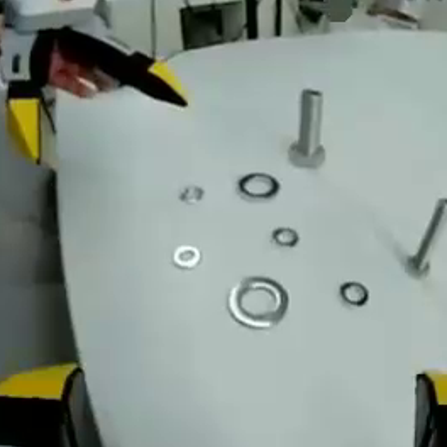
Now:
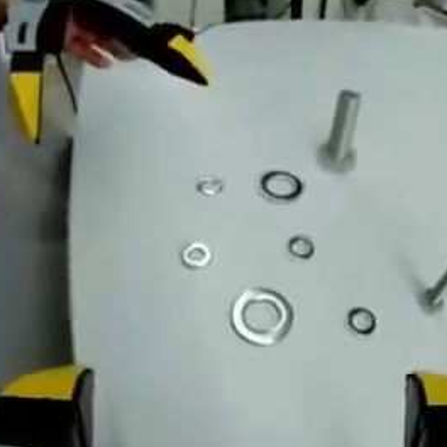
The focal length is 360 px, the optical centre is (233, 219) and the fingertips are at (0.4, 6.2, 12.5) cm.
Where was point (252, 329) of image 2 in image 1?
[249, 314]
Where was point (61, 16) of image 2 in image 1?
[47, 49]
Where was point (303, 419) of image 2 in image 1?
[312, 391]
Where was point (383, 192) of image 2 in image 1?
[355, 180]
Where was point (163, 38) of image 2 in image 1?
[142, 64]
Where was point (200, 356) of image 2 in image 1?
[203, 346]
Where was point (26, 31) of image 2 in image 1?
[19, 62]
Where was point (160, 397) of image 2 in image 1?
[168, 390]
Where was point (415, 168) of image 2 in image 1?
[383, 155]
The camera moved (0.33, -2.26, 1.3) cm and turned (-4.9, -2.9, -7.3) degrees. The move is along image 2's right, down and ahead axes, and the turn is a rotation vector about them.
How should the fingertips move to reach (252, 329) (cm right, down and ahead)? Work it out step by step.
In image 1: (249, 314)
Lens distortion: small
With the camera's turn undone = (249, 314) rotated by (4.9, 2.9, 7.3) degrees = (257, 284)
Shift in y = 284 - 329 = -45 px
Pixels from centre = 284 - 219 = 65 px
Depth = (focal length * move down - pixels from centre * move ahead) / shift = (360 * (-2.26) - 65 * 1.3) / (-45) = (-813.6 - 84.5) / (-45) = -898.1 / (-45) = 20.0 cm
Right of the camera ≈ 1.1 cm
Down from the camera ≈ 6.3 cm
Offset = (right, down, depth) - fingertips = (1.1, 6.3, 20.0) - (0.4, 6.2, 12.5) = (0.7, 0.1, 7.5) cm
Between the fingers? no
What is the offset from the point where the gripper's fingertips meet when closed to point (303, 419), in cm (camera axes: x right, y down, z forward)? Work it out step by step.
In image 1: (312, 391)
Lens distortion: too large to triangulate
Estimated depth ≈ 16.4 cm
Right of the camera ≈ 3.7 cm
Down from the camera ≈ 10.4 cm
Offset = (right, down, depth) - fingertips = (3.7, 10.4, 16.4) - (0.4, 6.2, 12.5) = (3.3, 4.2, 3.9) cm
Between the fingers? no
